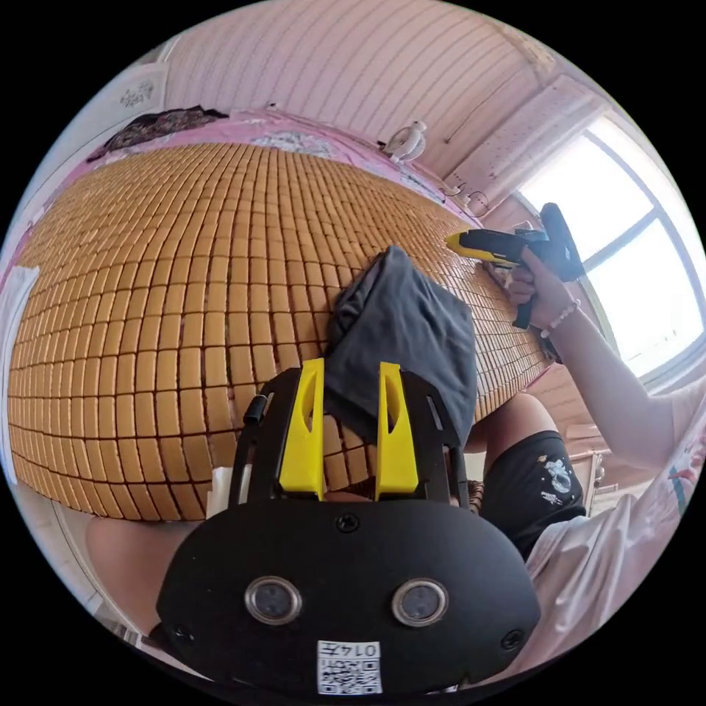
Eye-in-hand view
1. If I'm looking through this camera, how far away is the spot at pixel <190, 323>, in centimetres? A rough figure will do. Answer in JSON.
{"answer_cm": 16}
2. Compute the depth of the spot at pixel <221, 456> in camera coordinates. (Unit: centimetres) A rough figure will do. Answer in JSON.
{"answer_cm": 14}
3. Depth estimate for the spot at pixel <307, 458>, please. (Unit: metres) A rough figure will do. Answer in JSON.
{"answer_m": 0.07}
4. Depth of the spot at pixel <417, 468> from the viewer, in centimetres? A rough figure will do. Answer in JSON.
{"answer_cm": 6}
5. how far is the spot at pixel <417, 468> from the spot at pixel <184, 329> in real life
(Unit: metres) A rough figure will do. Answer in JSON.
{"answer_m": 0.22}
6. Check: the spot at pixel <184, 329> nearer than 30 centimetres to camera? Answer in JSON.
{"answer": true}
